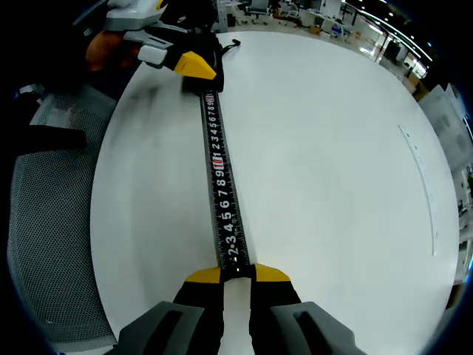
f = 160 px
Operator: need width of the black tape measure at pixel (229, 233)
In centimeters, please. Round it. Spell it out.
Robot: Two centimetres
Operator: please estimate depth for the black tape measure at pixel (229, 233)
In centimeters, please. Round it. Spell it out.
Robot: Twelve centimetres
